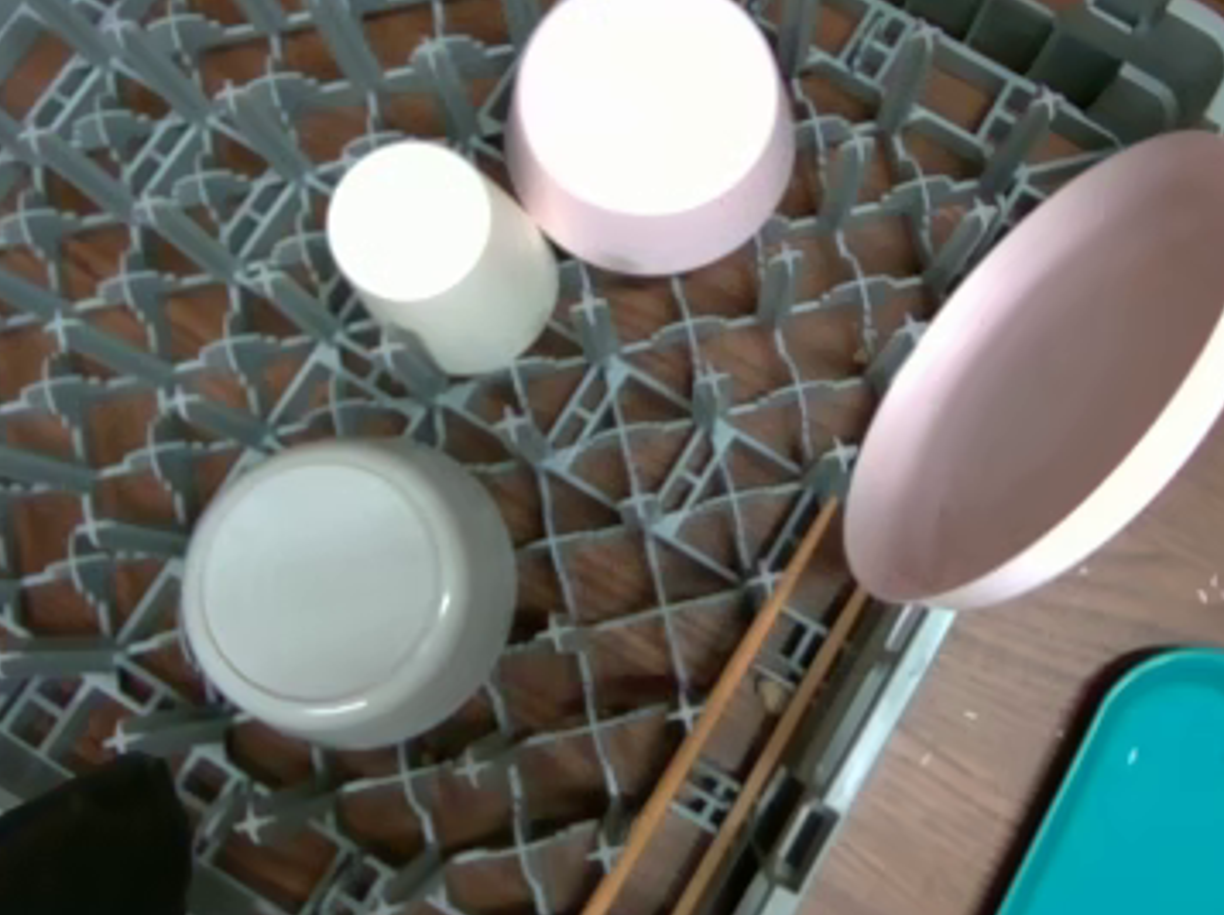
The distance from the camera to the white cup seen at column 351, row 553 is 14.9 inches.
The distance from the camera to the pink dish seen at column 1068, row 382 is 15.3 inches.
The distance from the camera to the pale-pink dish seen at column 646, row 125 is 16.3 inches.
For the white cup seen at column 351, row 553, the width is 4.4 inches.
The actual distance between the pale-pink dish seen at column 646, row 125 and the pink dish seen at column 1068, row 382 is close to 7.0 inches.
